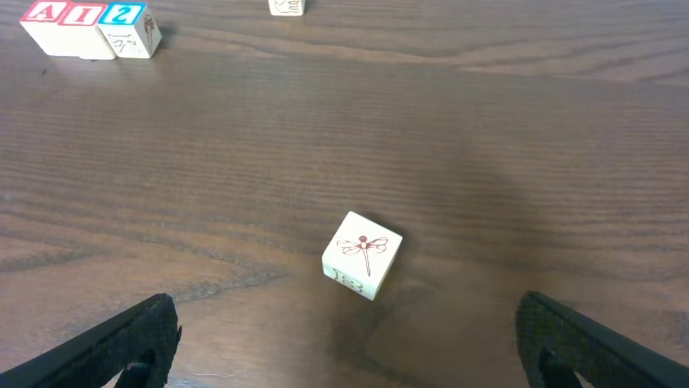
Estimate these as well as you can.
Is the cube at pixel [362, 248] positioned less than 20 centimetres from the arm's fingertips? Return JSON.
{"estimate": true}
